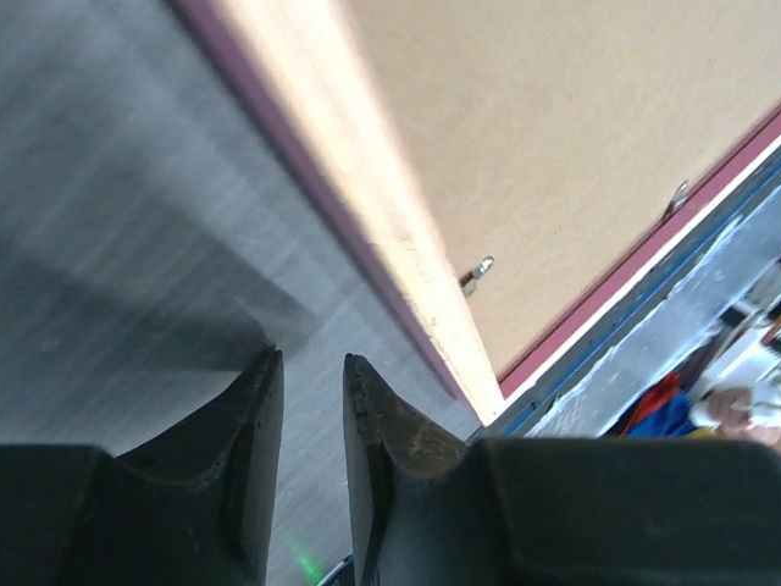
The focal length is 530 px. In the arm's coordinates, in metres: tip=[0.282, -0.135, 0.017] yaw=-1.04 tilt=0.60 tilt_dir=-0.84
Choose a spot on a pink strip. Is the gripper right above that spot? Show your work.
Pink strip: at (543, 353)
Where the gripper would land: (296, 344)
Offset right in the image ~ 0.146 m
Offset up in the image ~ -0.095 m
Image right, in the arm's axes = (cos(yaw), sin(yaw)) = (cos(-1.04), sin(-1.04)) = (0.506, -0.862)
Image up, in the arm's axes = (-sin(yaw), cos(yaw)) = (0.862, 0.506)
Move = offset right * image right + offset up * image up = 0.146 * (0.506, -0.862) + (-0.095) * (0.862, 0.506) = (-0.008, -0.174) m
Target = tip + move = (0.282, -0.135) + (-0.008, -0.174) = (0.274, -0.309) m
Distance to move = sqrt((-0.008)**2 + (-0.174)**2) = 0.174 m
Lined up (within 0.02 m)? 0.174 >= 0.02, so no
